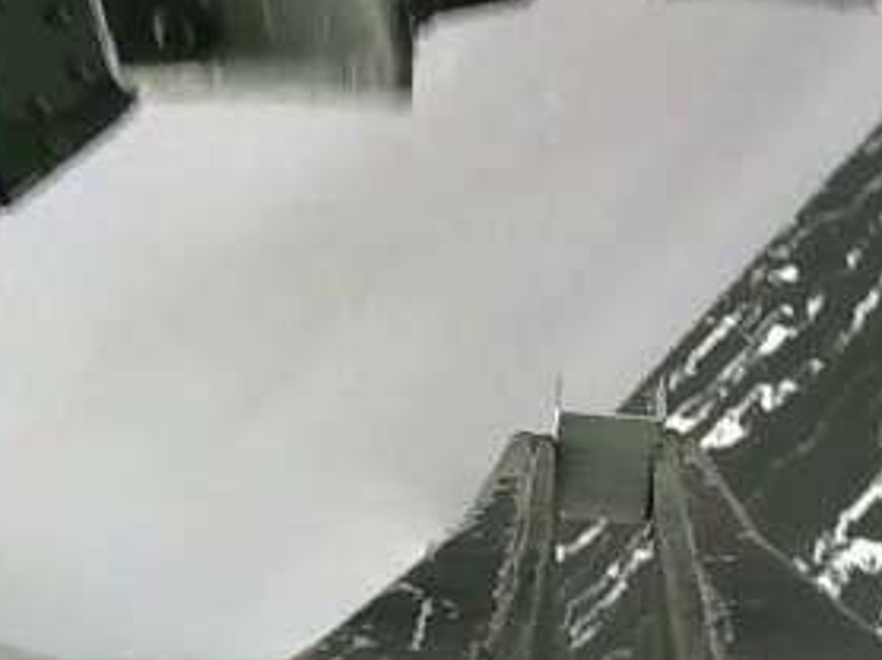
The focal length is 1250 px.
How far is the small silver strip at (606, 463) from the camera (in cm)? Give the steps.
Physical size ≈ 1.2 cm
Opposite edges: (603, 518), (609, 416)
Apparent size = sqrt((609 - 603)^2 + (518 - 416)^2) = 102 px
Depth = focal length * physical size / apparent size = 1250 * 1.2 / 102 = 14.7 cm
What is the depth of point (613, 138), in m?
0.761
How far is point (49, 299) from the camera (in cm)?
69.6
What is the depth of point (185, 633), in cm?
79.9
